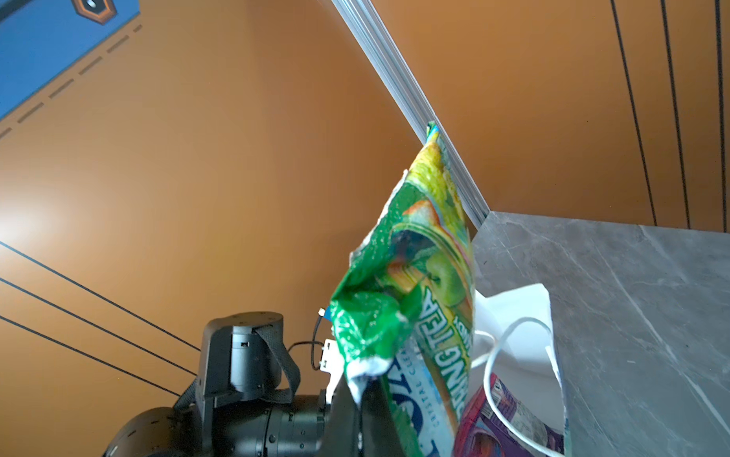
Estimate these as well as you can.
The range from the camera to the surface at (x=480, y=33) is 42.1 centimeters.
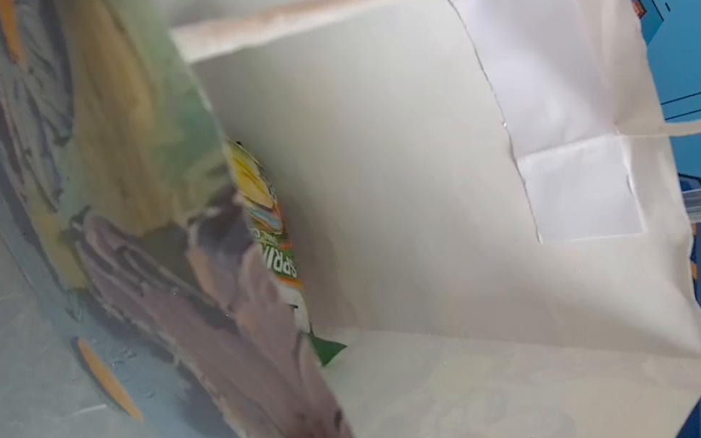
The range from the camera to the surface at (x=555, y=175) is 18.0 centimeters.
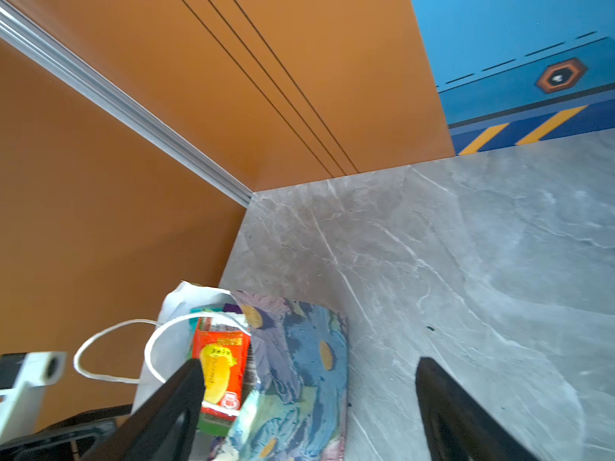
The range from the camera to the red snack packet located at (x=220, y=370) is 30.3 centimeters.
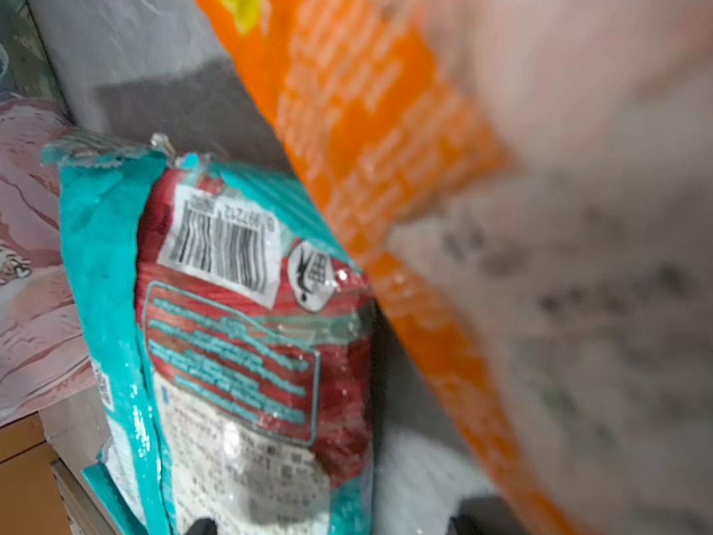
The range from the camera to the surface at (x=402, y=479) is 10.3 centimeters.
